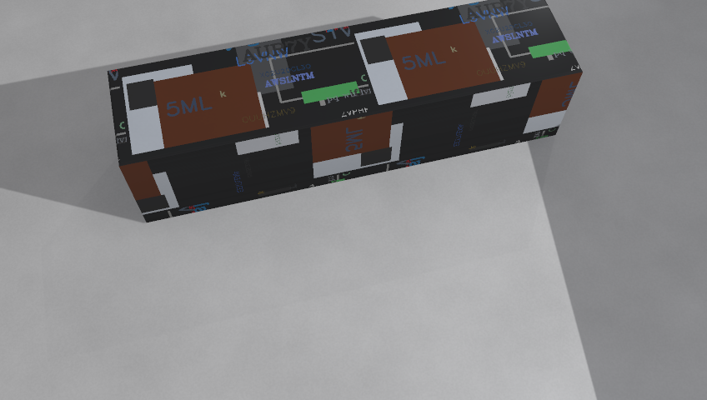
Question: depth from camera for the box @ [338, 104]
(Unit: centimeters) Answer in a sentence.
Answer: I'd say 27.3 cm.

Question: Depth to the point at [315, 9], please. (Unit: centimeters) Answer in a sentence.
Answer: Its depth is about 35.4 cm.

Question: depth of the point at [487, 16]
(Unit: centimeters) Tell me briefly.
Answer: About 29.5 cm from the camera.

